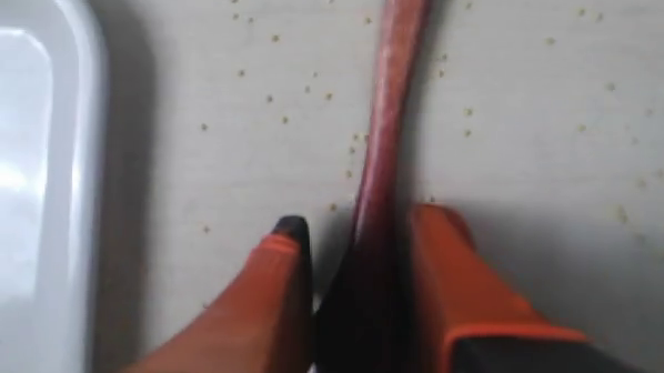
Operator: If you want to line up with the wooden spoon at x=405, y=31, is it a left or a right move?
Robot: right
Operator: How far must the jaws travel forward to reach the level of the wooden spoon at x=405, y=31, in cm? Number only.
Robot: 2.0
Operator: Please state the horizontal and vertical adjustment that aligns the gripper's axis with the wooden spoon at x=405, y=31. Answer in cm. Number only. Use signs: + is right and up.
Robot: [1.0, 4.7]
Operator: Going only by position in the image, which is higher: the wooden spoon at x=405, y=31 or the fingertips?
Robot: the wooden spoon at x=405, y=31
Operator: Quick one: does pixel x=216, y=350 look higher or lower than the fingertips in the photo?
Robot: lower
